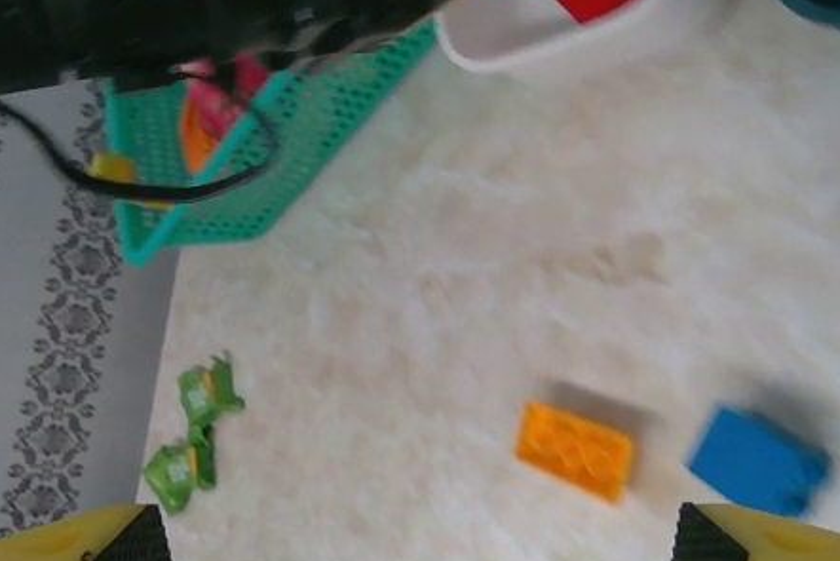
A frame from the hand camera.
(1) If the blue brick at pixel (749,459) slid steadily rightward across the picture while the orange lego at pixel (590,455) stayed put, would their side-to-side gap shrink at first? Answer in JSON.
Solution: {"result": "no"}
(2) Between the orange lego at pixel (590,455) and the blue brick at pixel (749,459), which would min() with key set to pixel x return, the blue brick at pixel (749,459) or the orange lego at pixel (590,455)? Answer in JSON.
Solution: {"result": "the orange lego"}
